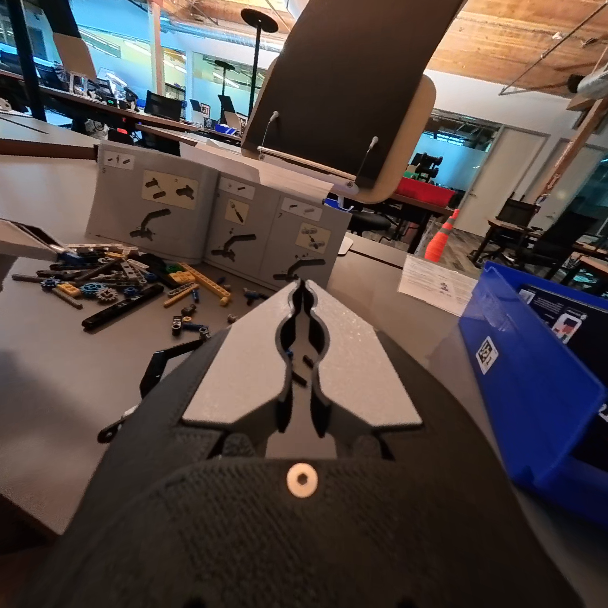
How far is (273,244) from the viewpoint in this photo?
0.34 meters

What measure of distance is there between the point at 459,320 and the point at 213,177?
1.380 ft

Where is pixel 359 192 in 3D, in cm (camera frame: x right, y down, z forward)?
(10.3, -20.7, 47.5)

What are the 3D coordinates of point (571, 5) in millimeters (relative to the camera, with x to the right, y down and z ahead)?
(3360, -3746, 3205)

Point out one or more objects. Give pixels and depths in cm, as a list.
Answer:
- open instruction booklet [210,217]: 35.7 cm
- pin [69,256]: 14.1 cm
- long black beam [121,307]: 24.4 cm
- blue bin [526,378]: 21.1 cm
- black bent beam [164,358]: 18.2 cm

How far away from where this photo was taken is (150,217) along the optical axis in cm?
33.9

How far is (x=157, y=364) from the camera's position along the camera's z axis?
176 mm

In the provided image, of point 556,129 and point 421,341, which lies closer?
point 421,341

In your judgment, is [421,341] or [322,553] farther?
[421,341]

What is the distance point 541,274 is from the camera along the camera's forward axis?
3966 millimetres

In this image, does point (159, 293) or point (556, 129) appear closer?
point (159, 293)

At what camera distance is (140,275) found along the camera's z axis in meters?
0.30

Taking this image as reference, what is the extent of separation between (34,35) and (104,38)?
1.08 metres

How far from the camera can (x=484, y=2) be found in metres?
3.50

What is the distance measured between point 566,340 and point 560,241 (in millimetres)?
4160

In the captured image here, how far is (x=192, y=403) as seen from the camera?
6.8 cm

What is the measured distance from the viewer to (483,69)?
4660 millimetres

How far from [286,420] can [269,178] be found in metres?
0.33
